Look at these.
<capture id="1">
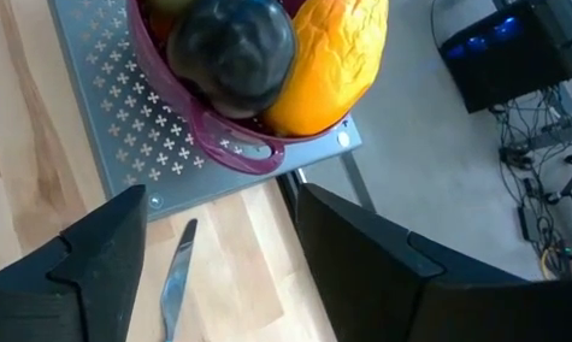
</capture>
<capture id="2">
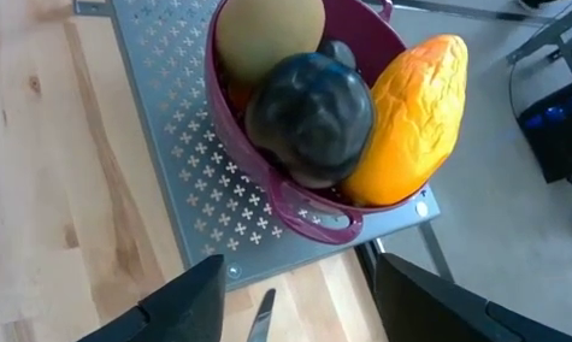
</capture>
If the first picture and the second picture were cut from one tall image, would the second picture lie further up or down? Up
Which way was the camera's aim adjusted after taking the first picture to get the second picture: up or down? Up
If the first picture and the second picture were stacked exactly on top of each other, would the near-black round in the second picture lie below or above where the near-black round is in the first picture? Below
